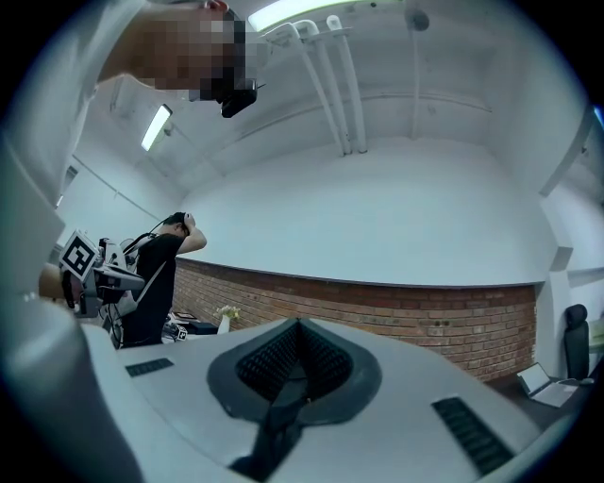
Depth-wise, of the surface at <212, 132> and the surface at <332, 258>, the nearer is the surface at <332, 258>.
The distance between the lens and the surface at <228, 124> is 1.45 metres.
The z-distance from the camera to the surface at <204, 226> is 1.89 metres.
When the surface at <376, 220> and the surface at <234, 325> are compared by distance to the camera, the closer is the surface at <376, 220>.
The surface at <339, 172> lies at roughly 1.29 metres from the camera.
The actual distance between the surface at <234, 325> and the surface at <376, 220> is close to 1.49 metres.
